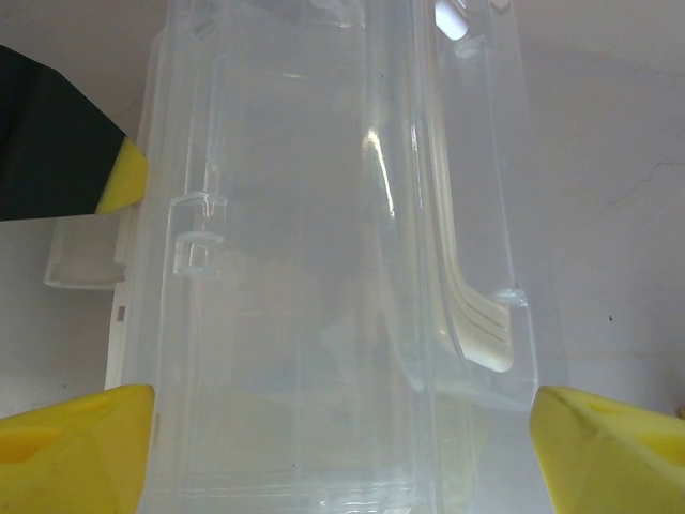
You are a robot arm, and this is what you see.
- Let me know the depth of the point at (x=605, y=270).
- 12.5 inches.
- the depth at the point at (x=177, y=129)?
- 11.7 inches.
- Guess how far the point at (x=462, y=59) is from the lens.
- 13.6 inches.
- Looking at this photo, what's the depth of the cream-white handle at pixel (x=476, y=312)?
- 11.3 inches.
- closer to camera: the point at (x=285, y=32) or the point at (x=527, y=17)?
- The point at (x=285, y=32).
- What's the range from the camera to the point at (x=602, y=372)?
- 11.6 inches.
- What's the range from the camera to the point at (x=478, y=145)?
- 12.9 inches.
